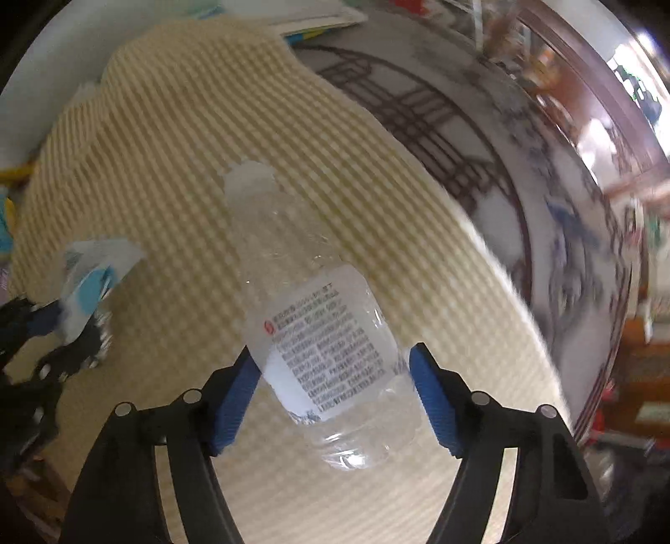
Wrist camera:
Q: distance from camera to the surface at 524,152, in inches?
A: 7.9 in.
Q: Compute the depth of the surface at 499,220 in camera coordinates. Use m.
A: 0.174 m.
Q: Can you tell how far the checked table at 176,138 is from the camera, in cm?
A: 14.9 cm.
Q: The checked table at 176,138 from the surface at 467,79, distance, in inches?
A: 13.0 in.
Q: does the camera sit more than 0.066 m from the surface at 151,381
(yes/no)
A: Yes.
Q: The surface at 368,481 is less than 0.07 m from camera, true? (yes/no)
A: No.
